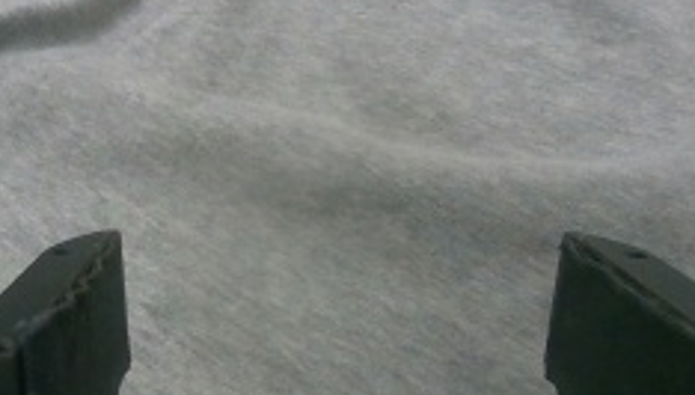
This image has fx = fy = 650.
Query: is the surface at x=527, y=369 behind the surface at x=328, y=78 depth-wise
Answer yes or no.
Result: No
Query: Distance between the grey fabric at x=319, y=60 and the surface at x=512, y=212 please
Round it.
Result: 7 centimeters
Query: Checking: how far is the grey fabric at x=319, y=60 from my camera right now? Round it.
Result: Roughly 18 centimeters from the viewpoint.
